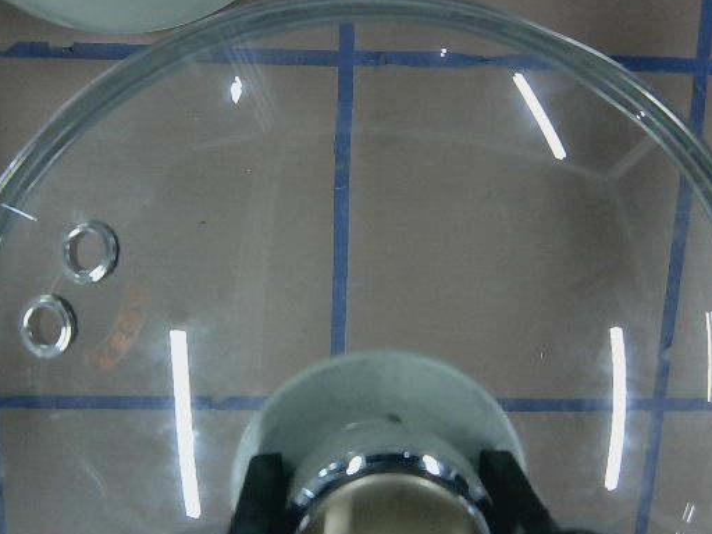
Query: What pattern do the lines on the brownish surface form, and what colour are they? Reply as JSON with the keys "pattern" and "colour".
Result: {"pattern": "grid", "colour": "blue"}
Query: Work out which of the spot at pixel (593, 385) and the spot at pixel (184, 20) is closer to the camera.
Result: That would be the spot at pixel (184, 20).
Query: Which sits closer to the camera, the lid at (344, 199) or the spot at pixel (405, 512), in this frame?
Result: I'd say the spot at pixel (405, 512).
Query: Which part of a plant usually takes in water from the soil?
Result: The roots
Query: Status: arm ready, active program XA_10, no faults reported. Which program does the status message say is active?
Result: XA_10
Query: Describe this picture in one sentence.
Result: A close view from above shows a large clear round lid with two small metal rings, over a brownish surface marked with blue lines, with dark gripper fingers around a shiny knob at the bottom.
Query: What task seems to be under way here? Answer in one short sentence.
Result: The gripper seems to be handling a clear round lid by its knob.
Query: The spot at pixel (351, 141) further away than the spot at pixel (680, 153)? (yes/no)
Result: Yes.
